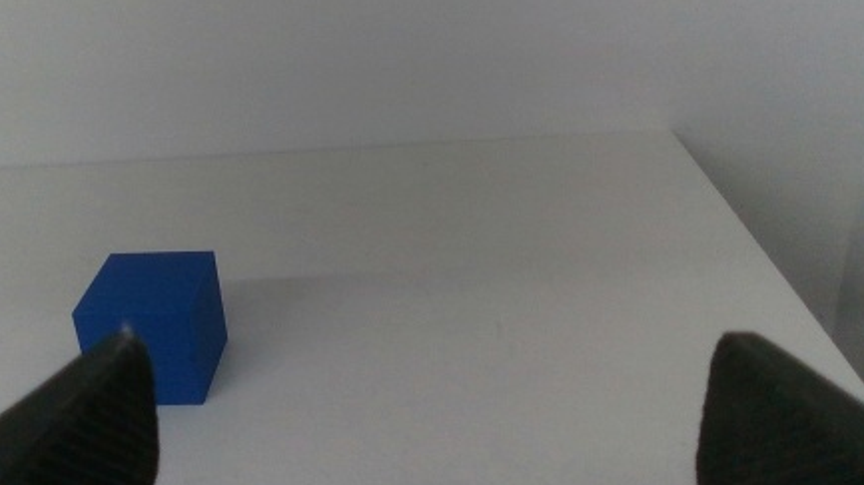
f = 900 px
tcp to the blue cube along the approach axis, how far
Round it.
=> The blue cube: 25cm.
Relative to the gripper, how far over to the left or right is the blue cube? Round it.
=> 11cm left, roughly.
